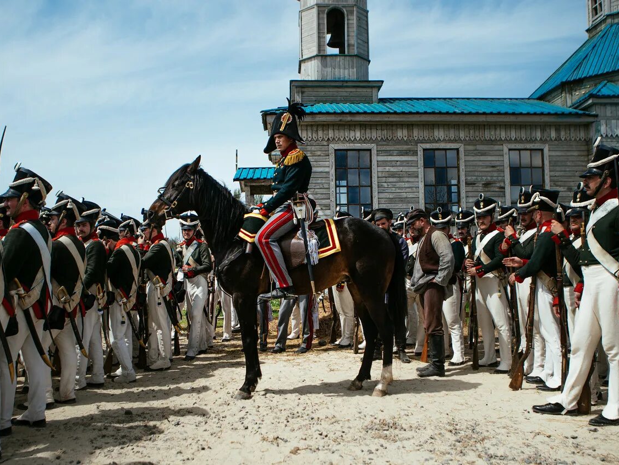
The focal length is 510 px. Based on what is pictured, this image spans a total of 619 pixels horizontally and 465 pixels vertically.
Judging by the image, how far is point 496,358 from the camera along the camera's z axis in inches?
335

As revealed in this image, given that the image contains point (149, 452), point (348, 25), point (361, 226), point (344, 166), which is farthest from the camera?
point (348, 25)

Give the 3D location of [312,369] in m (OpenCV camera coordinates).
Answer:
(0.05, 2.19, 8.16)

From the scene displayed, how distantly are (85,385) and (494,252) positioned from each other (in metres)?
6.30

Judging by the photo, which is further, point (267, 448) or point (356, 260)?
point (356, 260)

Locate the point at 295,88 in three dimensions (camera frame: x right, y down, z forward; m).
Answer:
(-0.55, -5.72, 20.29)

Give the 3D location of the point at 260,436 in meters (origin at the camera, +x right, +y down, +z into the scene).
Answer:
(-0.48, 1.98, 4.95)

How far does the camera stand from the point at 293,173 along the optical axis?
262 inches

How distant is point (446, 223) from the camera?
8653 millimetres

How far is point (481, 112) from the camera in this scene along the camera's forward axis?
1765cm

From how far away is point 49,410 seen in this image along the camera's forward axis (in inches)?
240

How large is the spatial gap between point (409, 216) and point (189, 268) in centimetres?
421

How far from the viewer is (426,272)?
799 cm

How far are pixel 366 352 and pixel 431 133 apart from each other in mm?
12352

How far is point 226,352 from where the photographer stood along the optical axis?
1026 cm

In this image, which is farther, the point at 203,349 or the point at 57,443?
the point at 203,349

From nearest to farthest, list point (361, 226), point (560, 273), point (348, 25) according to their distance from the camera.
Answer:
1. point (560, 273)
2. point (361, 226)
3. point (348, 25)

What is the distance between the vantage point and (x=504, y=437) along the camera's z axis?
15.6 feet

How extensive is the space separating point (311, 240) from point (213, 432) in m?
2.62

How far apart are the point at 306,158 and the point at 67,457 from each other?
4322 millimetres

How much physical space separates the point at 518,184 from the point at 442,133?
3.28 metres

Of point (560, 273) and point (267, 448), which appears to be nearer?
point (267, 448)

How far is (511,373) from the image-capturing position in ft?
21.9
